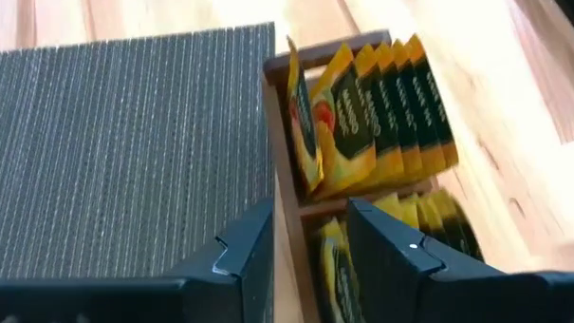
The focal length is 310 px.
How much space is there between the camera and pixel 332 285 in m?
0.137

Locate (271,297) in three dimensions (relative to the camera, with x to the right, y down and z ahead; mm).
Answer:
(-10, 87, 196)

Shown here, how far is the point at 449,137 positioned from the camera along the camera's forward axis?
131mm

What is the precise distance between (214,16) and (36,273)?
9.44 inches

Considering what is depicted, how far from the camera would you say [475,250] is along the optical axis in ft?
0.358

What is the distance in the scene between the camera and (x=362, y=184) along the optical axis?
143mm

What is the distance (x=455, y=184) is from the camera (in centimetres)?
19.8

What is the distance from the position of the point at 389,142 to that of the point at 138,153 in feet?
0.613

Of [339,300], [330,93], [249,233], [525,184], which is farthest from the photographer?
[525,184]

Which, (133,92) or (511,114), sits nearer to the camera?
(511,114)

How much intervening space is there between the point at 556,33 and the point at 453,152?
0.550ft

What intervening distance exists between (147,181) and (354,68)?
169 millimetres

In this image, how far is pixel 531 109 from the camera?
0.203 meters

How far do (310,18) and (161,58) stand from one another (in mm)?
127

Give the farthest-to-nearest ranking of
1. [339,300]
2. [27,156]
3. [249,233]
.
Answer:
1. [27,156]
2. [339,300]
3. [249,233]

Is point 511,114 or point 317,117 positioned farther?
point 511,114

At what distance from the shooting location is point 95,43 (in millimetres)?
270

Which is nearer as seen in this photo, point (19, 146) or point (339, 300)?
point (339, 300)

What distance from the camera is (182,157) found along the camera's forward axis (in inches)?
9.06

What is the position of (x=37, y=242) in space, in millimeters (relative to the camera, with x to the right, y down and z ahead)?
(-187, 61, 228)

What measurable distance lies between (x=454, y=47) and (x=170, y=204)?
0.235 meters

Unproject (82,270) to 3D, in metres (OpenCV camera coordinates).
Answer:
(-0.146, 0.078, 0.218)

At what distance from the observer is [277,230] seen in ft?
0.677
